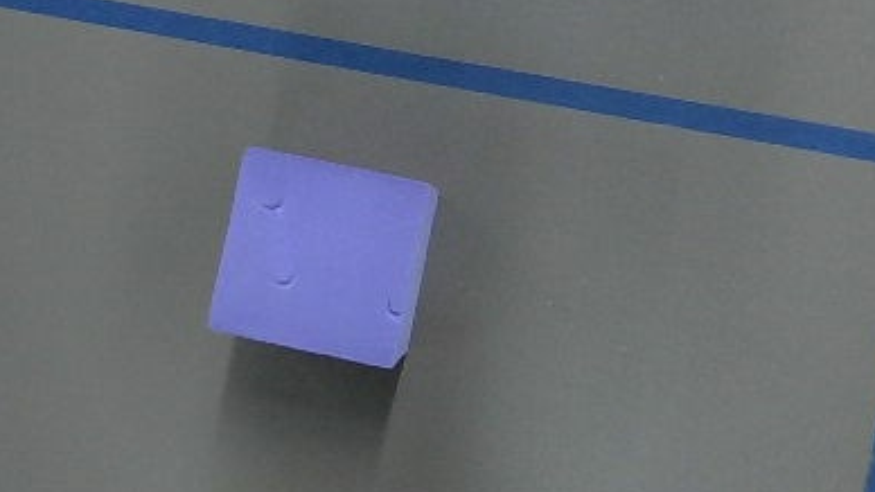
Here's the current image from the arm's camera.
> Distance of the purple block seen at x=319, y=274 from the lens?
32.1 centimetres.
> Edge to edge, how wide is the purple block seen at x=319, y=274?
6.2 centimetres.
